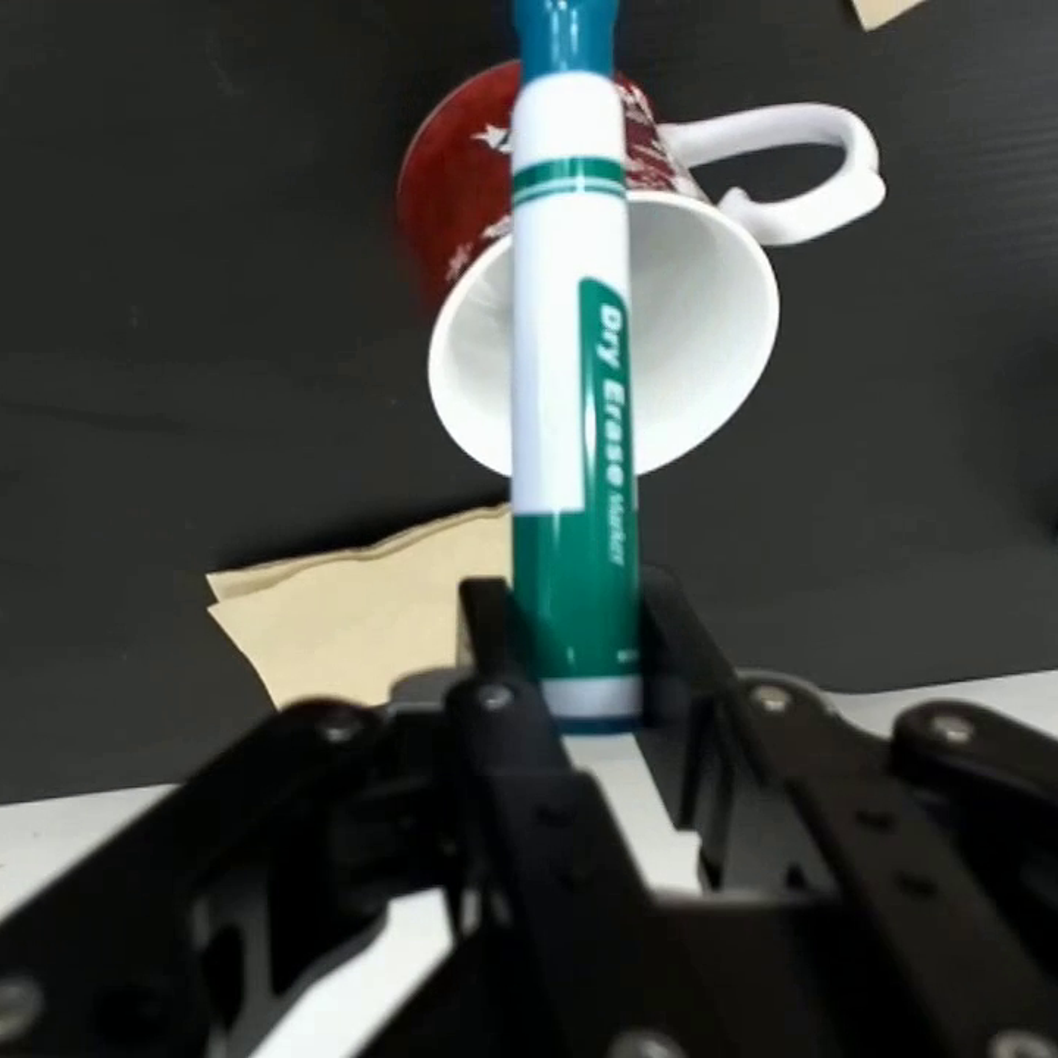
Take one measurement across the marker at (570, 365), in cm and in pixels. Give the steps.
Actual size ≈ 1.6 cm
Edges: (514, 366), (628, 364)
Apparent size = √((628 - 514)² + (366 - 364)²) = 114 px
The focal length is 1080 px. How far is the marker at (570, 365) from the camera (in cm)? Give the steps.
Depth = focal length × actual size / apparent size = 1080 × 1.6 / 114 = 15.2 cm
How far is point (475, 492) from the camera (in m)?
0.44
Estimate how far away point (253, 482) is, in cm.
42.3
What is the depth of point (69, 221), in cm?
34.3
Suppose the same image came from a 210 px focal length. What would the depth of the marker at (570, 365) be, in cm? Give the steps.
Depth = focal length × actual size / apparent size = 210 × 1.6 / 114 = 2.9 cm
